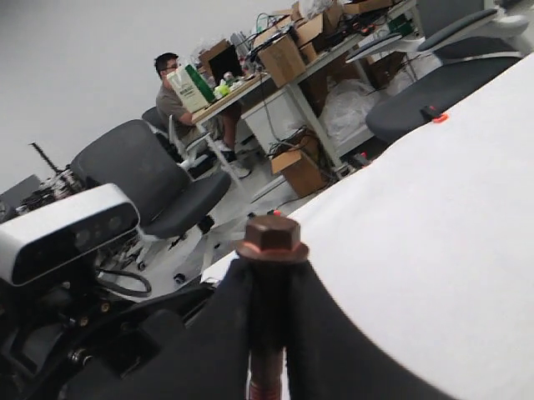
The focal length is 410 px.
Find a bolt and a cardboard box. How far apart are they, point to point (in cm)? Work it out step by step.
Bolt: at (271, 241), depth ≈ 10.1 cm
Cardboard box: at (282, 62), depth ≈ 190.9 cm
Gap across the image ≈ 58.1 cm
Depth gap = 190.9 - 10.1 = 180.8 cm
Straight-line distance = sqrt(gap across the image^2 + depth gap^2) = sqrt(58.1^2 + 180.8^2) = 189.9 cm
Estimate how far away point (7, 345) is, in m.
0.200
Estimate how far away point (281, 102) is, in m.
2.414
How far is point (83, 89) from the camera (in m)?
3.427
